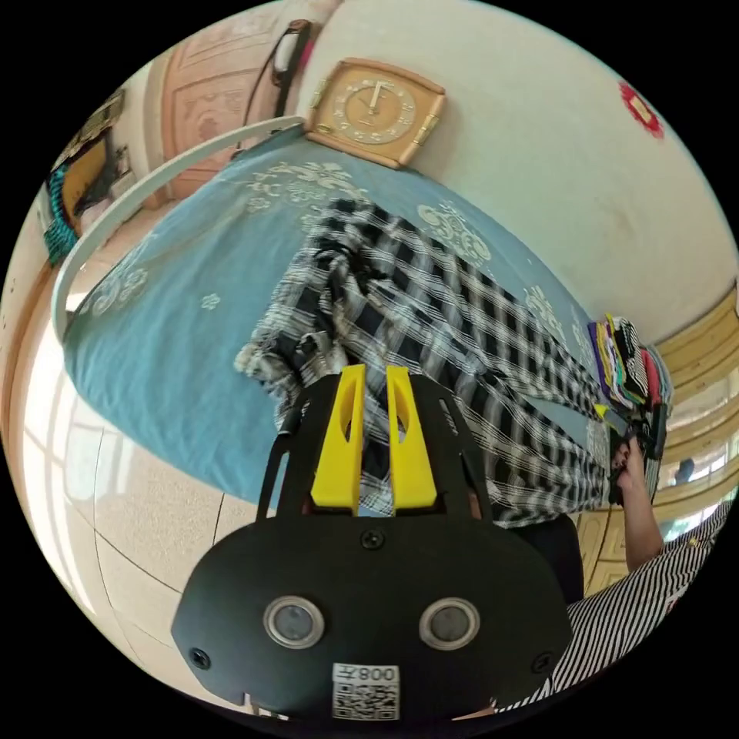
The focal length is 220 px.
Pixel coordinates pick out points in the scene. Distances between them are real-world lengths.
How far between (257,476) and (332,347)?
0.189 m

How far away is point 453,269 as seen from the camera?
471mm

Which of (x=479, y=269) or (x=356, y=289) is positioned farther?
(x=479, y=269)

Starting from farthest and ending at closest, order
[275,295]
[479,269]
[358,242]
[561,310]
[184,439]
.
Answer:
[561,310] → [479,269] → [358,242] → [275,295] → [184,439]

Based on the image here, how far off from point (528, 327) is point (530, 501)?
470 millimetres

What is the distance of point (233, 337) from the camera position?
0.258m

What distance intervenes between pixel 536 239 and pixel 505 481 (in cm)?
112.3

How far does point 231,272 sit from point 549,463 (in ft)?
2.515

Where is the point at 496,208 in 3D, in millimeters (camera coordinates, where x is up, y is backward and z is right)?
(758, -705, 564)

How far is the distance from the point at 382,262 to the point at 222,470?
42.9 cm

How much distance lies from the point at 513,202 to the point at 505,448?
1.025 m

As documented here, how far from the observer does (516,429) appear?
15.19 inches

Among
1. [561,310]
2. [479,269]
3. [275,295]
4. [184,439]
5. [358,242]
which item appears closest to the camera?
[184,439]

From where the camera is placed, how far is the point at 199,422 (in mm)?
211

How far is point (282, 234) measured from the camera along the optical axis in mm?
339

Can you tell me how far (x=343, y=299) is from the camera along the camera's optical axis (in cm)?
32.2

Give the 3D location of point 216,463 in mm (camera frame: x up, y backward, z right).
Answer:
(-106, -208, -188)

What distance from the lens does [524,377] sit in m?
0.459

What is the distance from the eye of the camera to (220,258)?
0.915 ft

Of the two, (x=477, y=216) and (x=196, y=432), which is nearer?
(x=196, y=432)

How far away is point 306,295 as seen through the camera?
28.5 centimetres

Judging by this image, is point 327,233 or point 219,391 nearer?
point 219,391

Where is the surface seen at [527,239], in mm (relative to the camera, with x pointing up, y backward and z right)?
(671, -775, 772)
